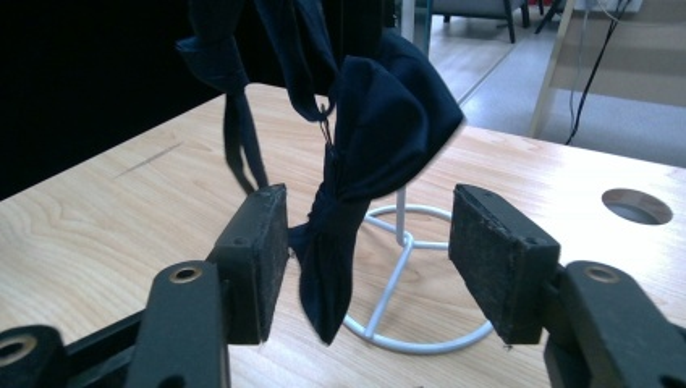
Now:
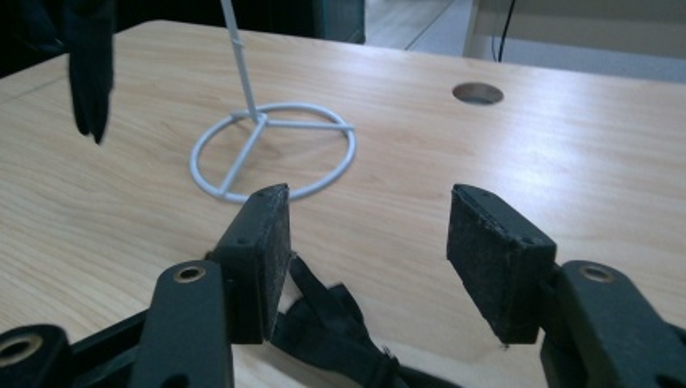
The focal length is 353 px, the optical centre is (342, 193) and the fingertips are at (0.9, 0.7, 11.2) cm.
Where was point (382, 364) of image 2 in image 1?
out of view
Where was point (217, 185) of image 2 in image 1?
[363, 321]
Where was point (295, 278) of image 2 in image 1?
out of view
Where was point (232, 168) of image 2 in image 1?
[379, 302]
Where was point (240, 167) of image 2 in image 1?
[387, 300]
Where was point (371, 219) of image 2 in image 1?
out of view
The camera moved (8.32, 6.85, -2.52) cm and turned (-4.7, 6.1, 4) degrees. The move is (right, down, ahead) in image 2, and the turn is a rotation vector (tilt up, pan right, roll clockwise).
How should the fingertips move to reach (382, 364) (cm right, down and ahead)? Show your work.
In image 1: out of view, so can't triangulate
Estimated depth ≈ 14.4 cm
Right of the camera = (x − centre x) × depth / focal length = (382 − 342) × 14.4 / 353 = 1.6 cm
Down from the camera = (y − centre y) × depth / focal length = (364 − 193) × 14.4 / 353 = 7.0 cm
Offset = (right, down, depth) − fingertips = (1.6, 7.0, 14.4) − (0.9, 0.7, 11.2) = (0.7, 6.3, 3.2) cm
Would closing now pinch that exact spot? no
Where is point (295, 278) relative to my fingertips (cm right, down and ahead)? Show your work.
In image 1: out of view, so can't triangulate
Estimated depth ≈ 18.9 cm
Right of the camera = (x − centre x) × depth / focal length = (295 − 342) × 18.9 / 353 = -2.5 cm
Down from the camera = (y − centre y) × depth / focal length = (278 − 193) × 18.9 / 353 = 4.6 cm
Offset = (right, down, depth) − fingertips = (-2.5, 4.6, 18.9) − (0.9, 0.7, 11.2) = (-3.4, 3.9, 7.7) cm
Would closing now pinch that exact spot? no
